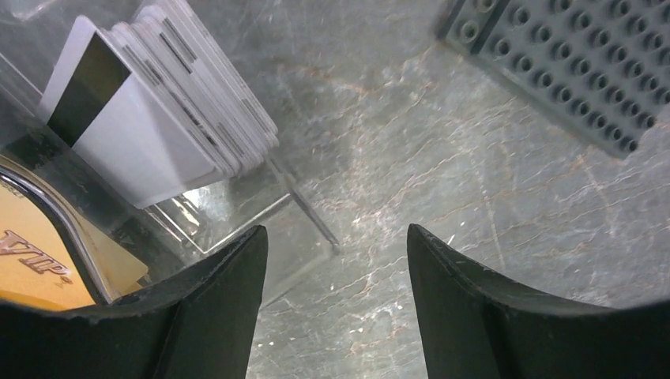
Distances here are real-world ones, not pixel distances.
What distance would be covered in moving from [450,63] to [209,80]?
5.28 inches

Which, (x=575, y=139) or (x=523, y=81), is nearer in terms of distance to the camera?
(x=523, y=81)

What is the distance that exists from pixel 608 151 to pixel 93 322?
26.4 centimetres

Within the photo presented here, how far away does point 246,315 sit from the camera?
4.45 inches

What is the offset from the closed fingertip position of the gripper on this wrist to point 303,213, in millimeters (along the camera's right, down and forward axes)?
(-19, -5, 48)

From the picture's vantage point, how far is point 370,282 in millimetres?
224

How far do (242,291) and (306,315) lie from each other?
0.12 m

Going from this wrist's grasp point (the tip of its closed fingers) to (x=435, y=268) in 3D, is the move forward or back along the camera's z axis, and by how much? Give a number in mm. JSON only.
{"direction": "back", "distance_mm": 45}

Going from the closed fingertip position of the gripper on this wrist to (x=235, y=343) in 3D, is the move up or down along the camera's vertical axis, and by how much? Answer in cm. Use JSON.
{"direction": "down", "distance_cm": 2.7}

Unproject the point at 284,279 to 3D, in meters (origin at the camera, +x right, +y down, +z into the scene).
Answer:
(-0.034, 0.054, 0.209)

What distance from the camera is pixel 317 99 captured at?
17.6 cm

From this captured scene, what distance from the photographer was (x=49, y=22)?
141 mm

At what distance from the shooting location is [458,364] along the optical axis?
0.09 m

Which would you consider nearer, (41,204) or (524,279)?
(41,204)

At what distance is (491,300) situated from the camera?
7.1cm

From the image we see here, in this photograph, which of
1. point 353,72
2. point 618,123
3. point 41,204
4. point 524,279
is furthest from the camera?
point 524,279

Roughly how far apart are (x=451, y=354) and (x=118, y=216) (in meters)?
0.17

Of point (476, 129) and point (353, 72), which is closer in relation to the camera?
point (353, 72)

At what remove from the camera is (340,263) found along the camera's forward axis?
0.701 feet

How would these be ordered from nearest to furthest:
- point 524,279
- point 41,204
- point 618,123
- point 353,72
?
1. point 41,204
2. point 353,72
3. point 618,123
4. point 524,279

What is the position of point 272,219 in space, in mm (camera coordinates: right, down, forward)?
(-39, 17, 194)

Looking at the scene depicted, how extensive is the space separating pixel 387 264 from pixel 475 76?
0.12 m

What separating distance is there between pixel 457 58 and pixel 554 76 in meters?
0.05

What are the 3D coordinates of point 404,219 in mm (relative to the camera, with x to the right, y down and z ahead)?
(40, 18, 213)

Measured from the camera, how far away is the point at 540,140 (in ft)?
0.71

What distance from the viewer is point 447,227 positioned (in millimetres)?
222

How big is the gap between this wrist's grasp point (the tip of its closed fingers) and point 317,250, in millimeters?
62
